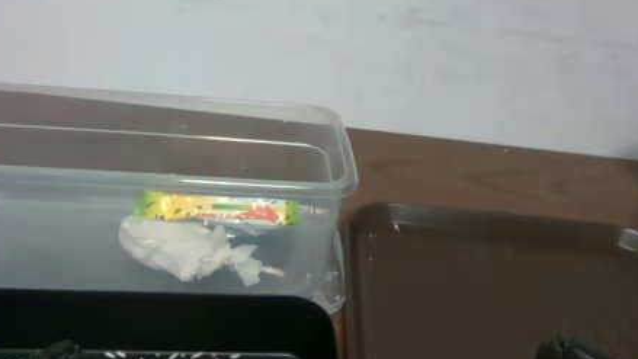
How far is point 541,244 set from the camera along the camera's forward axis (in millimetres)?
424

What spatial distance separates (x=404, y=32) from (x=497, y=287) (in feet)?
1.04

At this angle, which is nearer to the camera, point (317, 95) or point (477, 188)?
point (477, 188)

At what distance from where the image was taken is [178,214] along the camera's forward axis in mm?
289

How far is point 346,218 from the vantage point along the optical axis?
1.368ft

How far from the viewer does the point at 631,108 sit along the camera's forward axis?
59.0 centimetres

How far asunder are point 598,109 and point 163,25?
53.8cm

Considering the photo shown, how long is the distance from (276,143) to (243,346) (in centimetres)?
17.3

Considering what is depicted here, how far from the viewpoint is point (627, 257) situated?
420 mm

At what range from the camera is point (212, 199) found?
0.28 m

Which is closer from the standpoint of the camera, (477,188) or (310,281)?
(310,281)

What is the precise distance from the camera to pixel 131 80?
23.07 inches

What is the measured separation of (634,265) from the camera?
1.353 feet

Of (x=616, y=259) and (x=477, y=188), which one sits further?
(x=477, y=188)

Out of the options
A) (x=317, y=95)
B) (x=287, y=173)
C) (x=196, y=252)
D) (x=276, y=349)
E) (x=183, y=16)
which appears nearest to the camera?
(x=276, y=349)

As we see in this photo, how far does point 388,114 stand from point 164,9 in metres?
0.29

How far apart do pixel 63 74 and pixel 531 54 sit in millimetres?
567

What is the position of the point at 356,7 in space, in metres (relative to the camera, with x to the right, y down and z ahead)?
(0.042, -0.194, 0.542)

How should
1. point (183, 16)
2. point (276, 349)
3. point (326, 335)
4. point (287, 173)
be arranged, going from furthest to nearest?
point (183, 16) > point (287, 173) > point (276, 349) > point (326, 335)

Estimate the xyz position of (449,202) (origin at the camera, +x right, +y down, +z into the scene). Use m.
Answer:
(0.131, 0.024, 0.476)

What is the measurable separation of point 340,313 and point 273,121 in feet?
0.53

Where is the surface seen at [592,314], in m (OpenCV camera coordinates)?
(0.205, 0.102, 0.352)

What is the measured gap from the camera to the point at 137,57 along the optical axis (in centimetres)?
57.1
